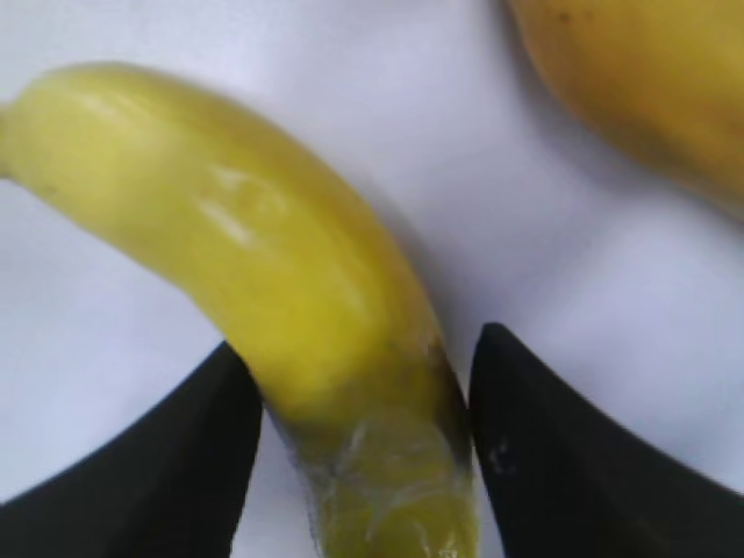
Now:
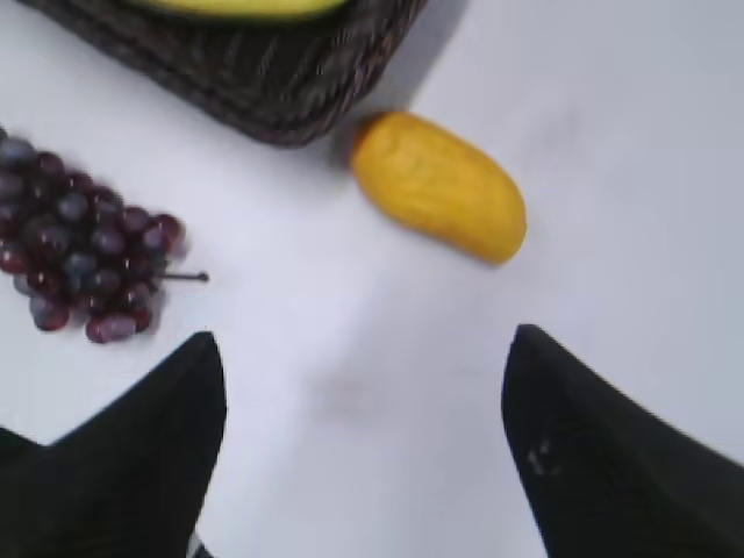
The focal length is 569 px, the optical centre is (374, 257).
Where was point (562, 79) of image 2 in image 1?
out of view
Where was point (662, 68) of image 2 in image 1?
out of view
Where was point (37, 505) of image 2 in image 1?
on the gripper
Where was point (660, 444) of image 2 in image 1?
on the gripper
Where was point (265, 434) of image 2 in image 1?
out of view
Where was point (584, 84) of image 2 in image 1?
out of view
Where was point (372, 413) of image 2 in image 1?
out of view
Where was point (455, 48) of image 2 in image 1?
out of view
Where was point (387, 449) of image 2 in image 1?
out of view
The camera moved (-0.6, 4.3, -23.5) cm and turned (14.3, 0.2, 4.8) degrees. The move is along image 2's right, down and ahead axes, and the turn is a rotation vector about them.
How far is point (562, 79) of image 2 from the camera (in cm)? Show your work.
Same point in image 1: out of view, so can't triangulate
Depth ≈ 33.7 cm
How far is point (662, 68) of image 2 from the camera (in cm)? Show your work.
Same point in image 1: out of view, so can't triangulate
Depth ≈ 33.9 cm
